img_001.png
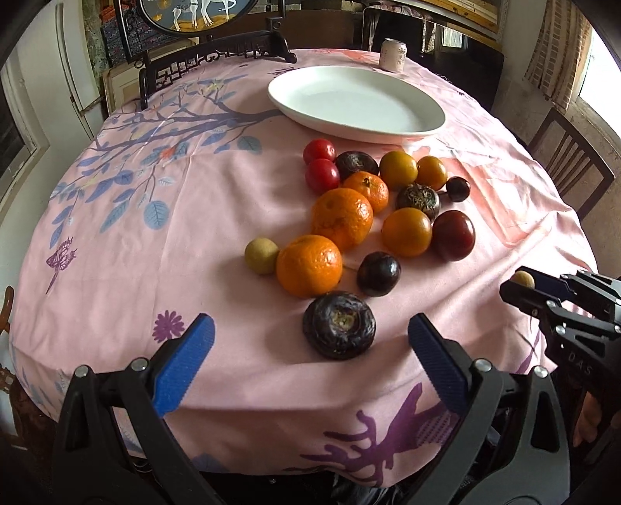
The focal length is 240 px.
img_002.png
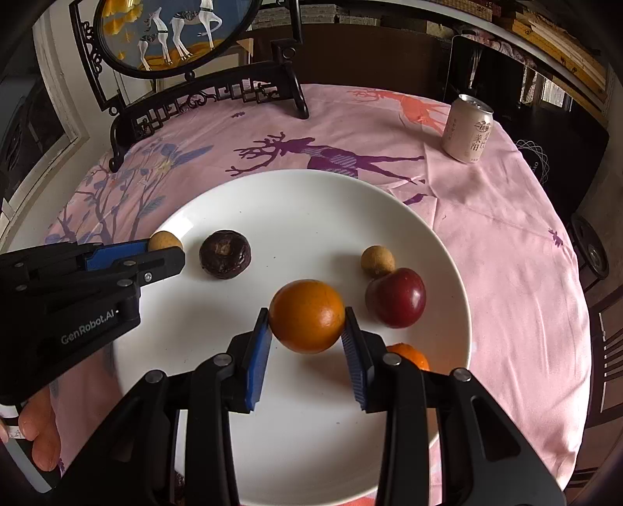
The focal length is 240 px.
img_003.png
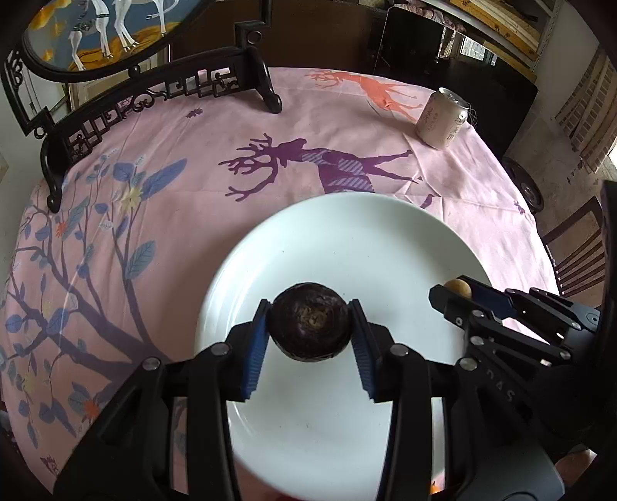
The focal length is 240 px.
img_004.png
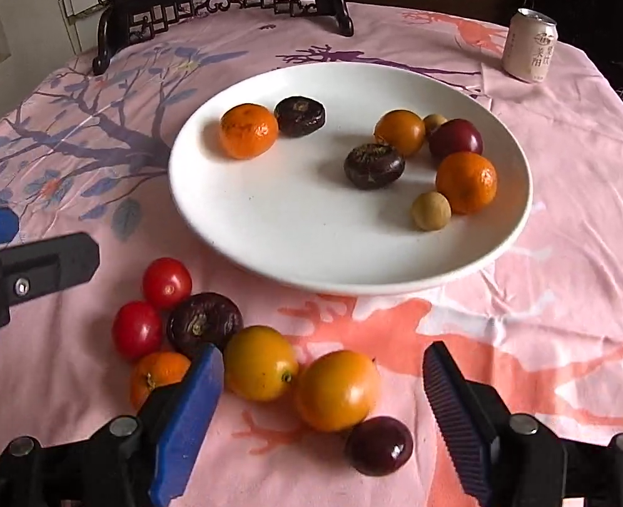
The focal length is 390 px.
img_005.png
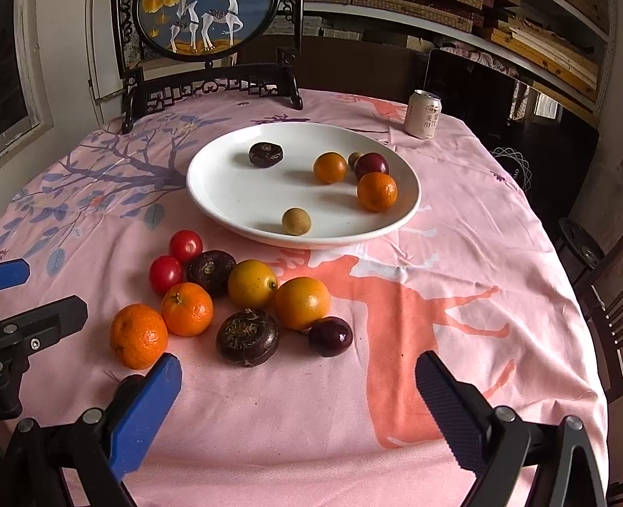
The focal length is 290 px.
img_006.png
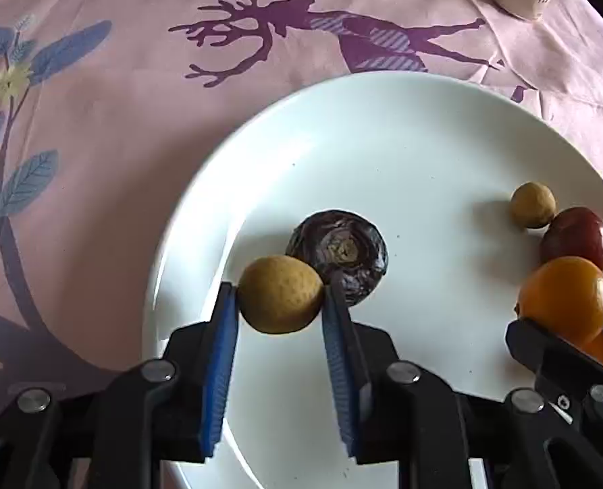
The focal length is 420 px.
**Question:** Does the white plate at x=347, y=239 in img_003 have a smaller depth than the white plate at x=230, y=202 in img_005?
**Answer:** yes

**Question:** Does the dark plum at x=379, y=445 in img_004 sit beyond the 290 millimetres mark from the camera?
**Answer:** no

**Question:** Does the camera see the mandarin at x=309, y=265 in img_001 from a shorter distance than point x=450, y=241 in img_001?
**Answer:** yes

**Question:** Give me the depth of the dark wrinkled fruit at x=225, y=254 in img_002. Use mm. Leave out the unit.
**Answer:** 172

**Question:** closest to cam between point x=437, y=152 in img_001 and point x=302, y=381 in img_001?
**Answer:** point x=302, y=381 in img_001

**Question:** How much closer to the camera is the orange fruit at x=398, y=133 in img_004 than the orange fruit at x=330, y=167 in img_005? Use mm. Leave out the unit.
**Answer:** 47

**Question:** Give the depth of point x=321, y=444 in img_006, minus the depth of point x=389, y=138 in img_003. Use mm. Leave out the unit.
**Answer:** -150

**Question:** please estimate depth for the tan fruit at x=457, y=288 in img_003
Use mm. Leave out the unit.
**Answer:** 143

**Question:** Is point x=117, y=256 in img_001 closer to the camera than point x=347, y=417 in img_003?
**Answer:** no

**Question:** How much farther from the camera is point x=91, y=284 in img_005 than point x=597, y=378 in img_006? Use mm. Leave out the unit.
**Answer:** 106

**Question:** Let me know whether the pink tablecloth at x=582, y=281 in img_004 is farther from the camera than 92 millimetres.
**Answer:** yes

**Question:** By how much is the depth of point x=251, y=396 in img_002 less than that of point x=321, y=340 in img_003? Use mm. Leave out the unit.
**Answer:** 33

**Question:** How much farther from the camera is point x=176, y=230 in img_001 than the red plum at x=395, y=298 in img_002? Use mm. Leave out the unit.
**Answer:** 49

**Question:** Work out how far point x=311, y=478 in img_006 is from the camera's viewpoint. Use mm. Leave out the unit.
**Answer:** 144

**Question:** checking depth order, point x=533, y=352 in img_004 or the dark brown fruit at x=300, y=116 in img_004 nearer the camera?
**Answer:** point x=533, y=352 in img_004

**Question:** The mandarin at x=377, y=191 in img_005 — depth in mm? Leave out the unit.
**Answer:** 277

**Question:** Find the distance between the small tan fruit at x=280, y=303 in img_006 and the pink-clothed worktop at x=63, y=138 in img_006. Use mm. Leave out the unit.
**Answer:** 157

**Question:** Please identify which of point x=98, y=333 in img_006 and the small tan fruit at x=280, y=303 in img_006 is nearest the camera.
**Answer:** small tan fruit at x=280, y=303 in img_006

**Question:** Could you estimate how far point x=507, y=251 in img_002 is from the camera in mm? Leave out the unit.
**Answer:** 182

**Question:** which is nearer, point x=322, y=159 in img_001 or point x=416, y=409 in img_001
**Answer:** point x=416, y=409 in img_001

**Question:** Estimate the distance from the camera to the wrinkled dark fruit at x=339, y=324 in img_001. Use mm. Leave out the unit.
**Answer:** 123

